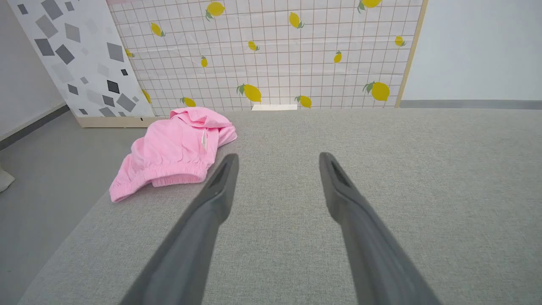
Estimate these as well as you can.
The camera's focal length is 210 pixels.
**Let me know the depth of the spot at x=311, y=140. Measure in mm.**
369 mm

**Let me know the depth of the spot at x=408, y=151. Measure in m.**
0.324 m

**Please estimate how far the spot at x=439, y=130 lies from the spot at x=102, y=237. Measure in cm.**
56.4 cm

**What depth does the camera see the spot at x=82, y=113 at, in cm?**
119.5 cm

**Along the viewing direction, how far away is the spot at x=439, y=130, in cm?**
37.1 cm

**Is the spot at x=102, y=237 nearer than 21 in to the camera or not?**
Yes

